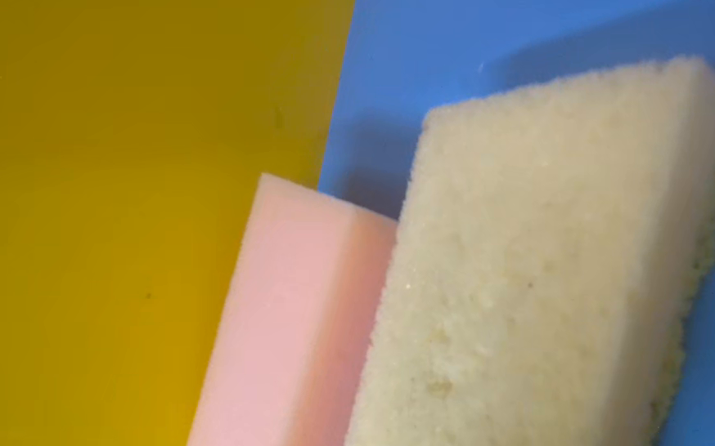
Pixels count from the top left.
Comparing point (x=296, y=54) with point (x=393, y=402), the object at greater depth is point (x=296, y=54).
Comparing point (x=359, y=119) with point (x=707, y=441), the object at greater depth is point (x=359, y=119).
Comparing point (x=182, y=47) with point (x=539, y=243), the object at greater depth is point (x=182, y=47).
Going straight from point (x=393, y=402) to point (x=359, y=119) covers 0.129 m.
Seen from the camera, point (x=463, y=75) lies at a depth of 0.168 m.
